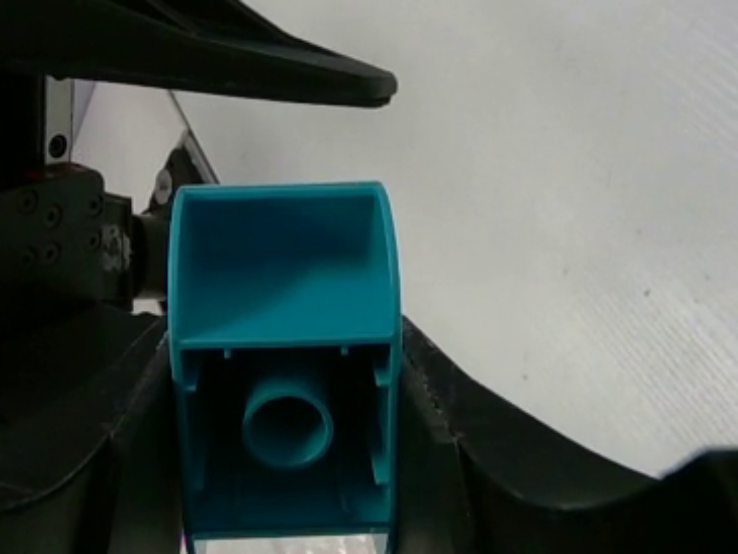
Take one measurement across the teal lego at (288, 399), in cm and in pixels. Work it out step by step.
True size ≈ 5.4 cm
Opposite edges: (277, 187), (295, 534)
Apparent size = √((295 - 277)² + (534 - 187)²) = 347 px
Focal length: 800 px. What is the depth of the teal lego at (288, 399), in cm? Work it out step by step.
Depth = focal length × true size / apparent size = 800 × 5.4 / 347 = 12.4 cm
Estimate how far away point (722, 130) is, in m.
0.301
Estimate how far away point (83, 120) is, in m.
0.840
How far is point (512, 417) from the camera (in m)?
0.092
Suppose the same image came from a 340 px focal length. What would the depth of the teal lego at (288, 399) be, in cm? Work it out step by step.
Depth = focal length × true size / apparent size = 340 × 5.4 / 347 = 5.3 cm
